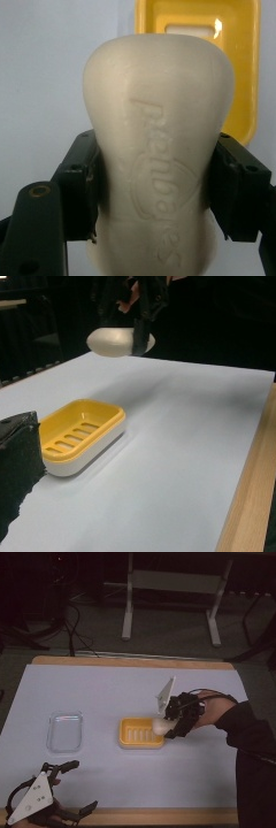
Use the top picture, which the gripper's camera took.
- How far does the dish seen at (239, 69) lie from the point of view of this shot, in cm? Just the number.
= 20.0
- For this image, determine the depth of the spot at (201, 22). Use cm. Just the number.
= 21.0
- What distance is the spot at (117, 23) from the camera at, in cm? Just the number.
= 21.7
- need distance the dish seen at (239, 69) to the spot at (117, 23)
Use cm. Just the number.
= 10.9
- Need to know if the spot at (25, 22) is further from the camera than the spot at (175, 105). Return a boolean.
= true
- Which object, the spot at (22, 16) or the spot at (158, 169), has more distance to the camera?
= spot at (22, 16)
- Determine the distance from the spot at (201, 22) to the spot at (158, 169). Use cm. Just the number.
= 18.1
- Give me the range from the camera to the spot at (135, 118). Use cm. Just the number.
= 6.6
